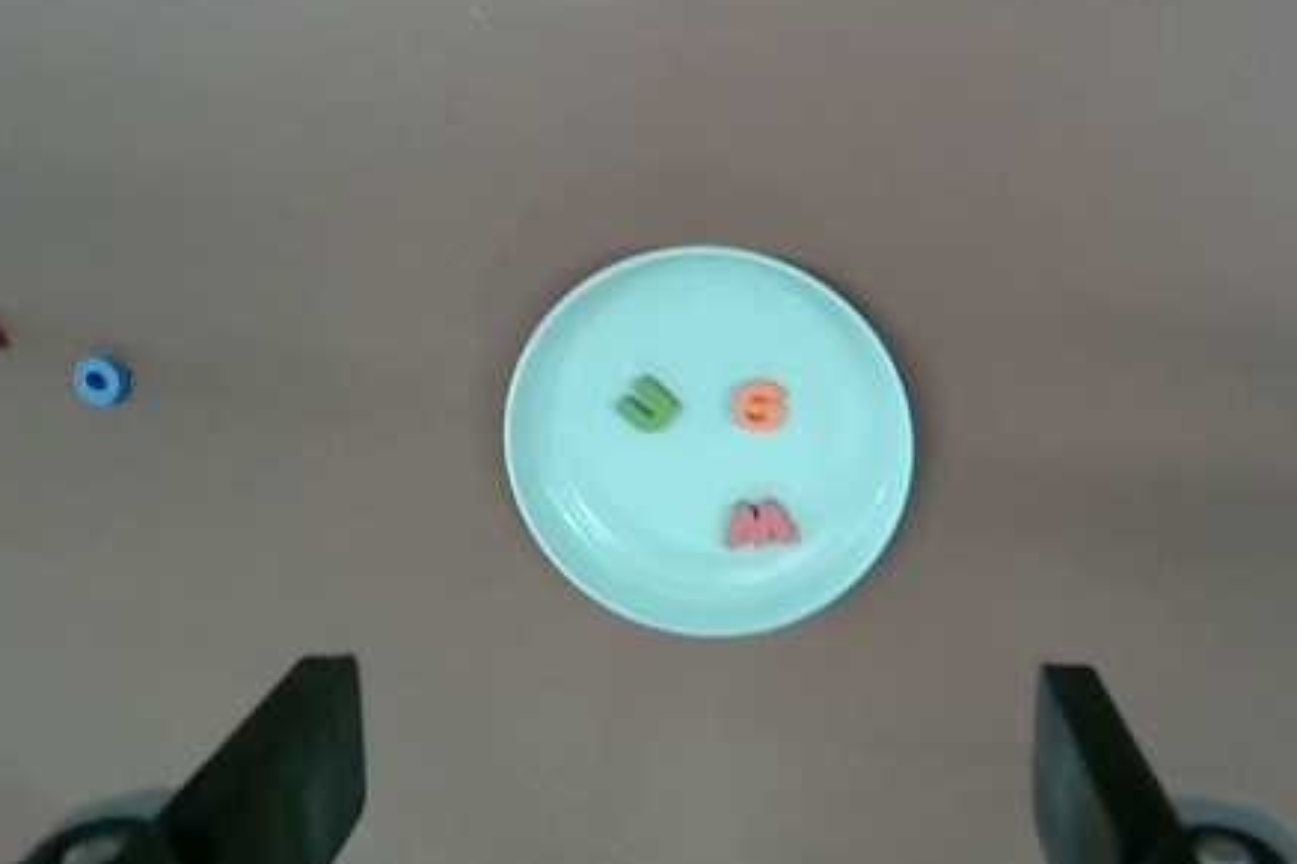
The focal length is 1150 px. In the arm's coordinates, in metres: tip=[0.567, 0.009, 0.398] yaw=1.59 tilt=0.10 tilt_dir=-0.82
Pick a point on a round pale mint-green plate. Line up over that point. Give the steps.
Round pale mint-green plate: pixel (621, 503)
Going straight down, the gripper lands at: (816, 243)
Error right in the image: about -0.100 m
Error up in the image: about -0.133 m
Image right, in the arm's axes = (cos(yaw), sin(yaw)) = (cos(1.59), sin(1.59)) = (-0.019, 1.000)
Image up, in the arm's axes = (-sin(yaw), cos(yaw)) = (-1.000, -0.019)
Move = error right * image right + error up * image up = -0.100 * (-0.019, 1.000) + (-0.133) * (-1.000, -0.019) = (0.135, -0.097) m
Target = tip + move = (0.567, 0.009) + (0.135, -0.097) = (0.702, -0.088) m
Length of the move = sqrt(0.135^2 + (-0.097)^2) = 0.166 m
Lined up to begin with (within 0.02 m)? 0.166 >= 0.02, so no
